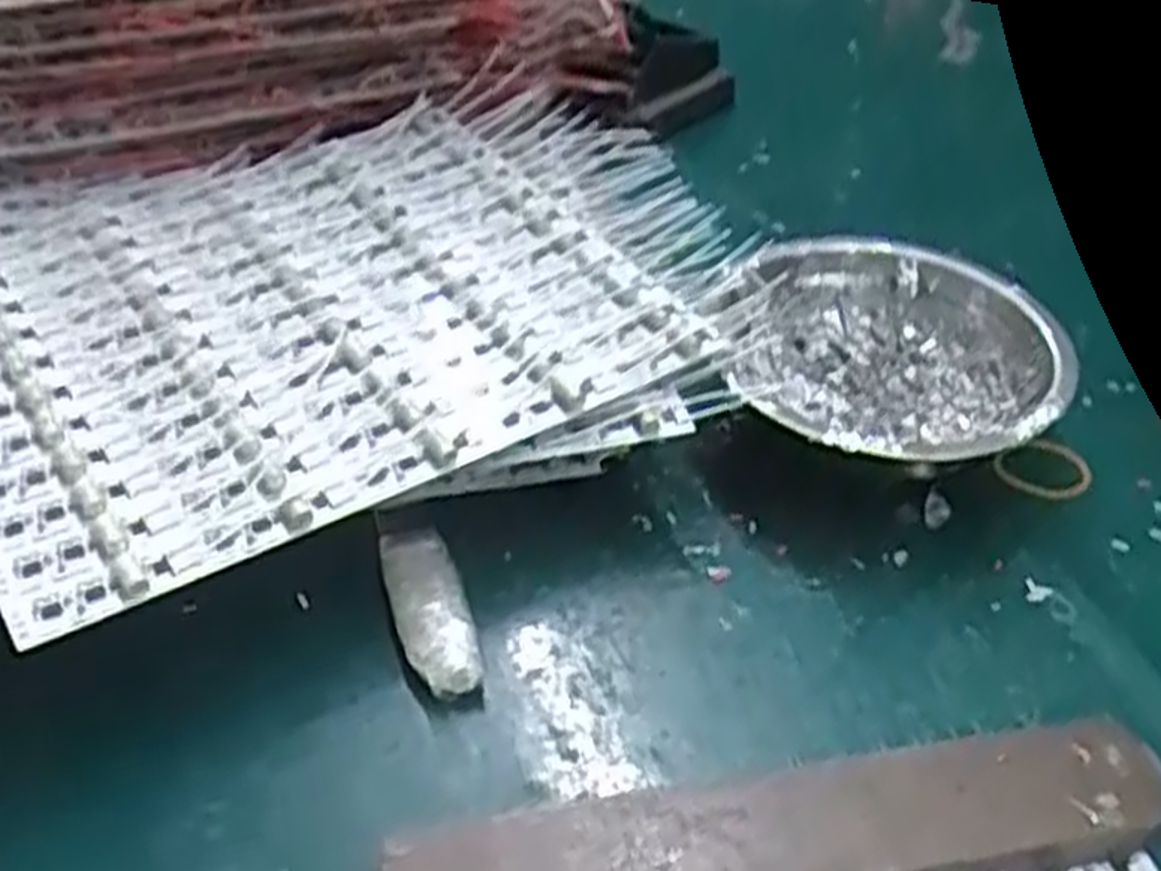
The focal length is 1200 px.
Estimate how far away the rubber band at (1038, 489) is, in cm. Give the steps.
Endpoints: (995, 457), (1092, 482)
Physical span ≈ 3.5 cm
Apparent span = √((1092 − 995)² + (482 − 457)²) = 100 px
Depth = focal length × physical span / apparent span = 1200 × 3.5 / 100 = 42.0 cm
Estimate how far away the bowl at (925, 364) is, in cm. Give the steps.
Endpoints: (755, 322), (1071, 401)
Physical span ≈ 11.8 cm
Apparent span = √((1071 − 755)² + (401 − 322)²) = 326 px
Depth = focal length × physical span / apparent span = 1200 × 11.8 / 326 = 43.4 cm
